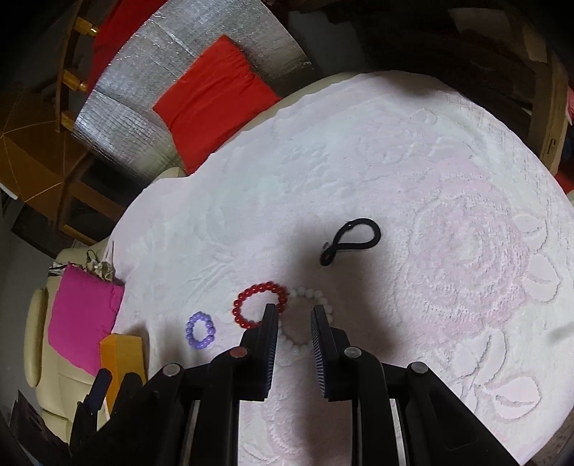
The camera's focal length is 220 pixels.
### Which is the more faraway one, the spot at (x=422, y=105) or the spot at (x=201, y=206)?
The spot at (x=201, y=206).

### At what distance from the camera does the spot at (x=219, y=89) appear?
Roughly 21.8 inches.

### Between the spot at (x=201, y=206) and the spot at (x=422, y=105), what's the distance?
Roughly 17.2 inches.

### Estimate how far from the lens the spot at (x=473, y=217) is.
Roughly 5.7 inches.

